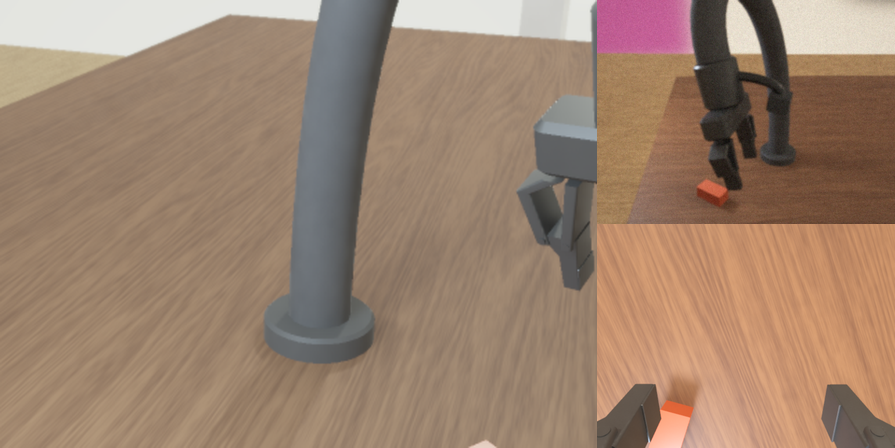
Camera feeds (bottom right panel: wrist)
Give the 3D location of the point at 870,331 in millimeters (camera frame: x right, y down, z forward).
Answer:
(140, -5, 255)

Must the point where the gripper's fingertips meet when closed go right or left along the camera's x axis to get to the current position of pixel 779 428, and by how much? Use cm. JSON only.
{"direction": "right", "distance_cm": 4.1}

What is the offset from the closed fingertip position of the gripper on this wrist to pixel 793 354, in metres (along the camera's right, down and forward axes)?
(0.055, -0.013, 0.134)

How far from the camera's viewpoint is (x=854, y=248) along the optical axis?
243 mm

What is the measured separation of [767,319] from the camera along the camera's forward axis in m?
0.244

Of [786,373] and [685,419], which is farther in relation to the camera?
[786,373]

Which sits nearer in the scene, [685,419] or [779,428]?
[685,419]

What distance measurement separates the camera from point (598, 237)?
0.222 metres

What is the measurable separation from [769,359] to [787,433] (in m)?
0.090

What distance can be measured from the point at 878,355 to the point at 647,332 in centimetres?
25.7

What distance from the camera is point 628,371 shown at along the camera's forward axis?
23.8 cm

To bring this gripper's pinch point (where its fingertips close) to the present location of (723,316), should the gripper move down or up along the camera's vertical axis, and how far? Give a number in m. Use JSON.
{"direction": "up", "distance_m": 0.055}

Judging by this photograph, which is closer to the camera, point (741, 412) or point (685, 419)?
point (685, 419)

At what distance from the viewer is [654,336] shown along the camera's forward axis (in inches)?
9.30

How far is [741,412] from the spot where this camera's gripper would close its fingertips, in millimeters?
146

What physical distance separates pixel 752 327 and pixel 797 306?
0.178 feet

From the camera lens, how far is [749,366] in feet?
0.813

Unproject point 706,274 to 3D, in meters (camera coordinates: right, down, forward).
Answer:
(-0.040, -0.064, 0.234)

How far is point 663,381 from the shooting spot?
242 millimetres

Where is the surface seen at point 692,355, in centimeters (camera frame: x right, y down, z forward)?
(-5.7, 2.1, 24.2)

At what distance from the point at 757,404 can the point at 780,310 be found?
0.107m

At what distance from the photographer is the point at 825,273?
24.4cm

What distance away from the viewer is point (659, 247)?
227mm

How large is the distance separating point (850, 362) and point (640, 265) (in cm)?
24.7

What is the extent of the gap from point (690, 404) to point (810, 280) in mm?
186
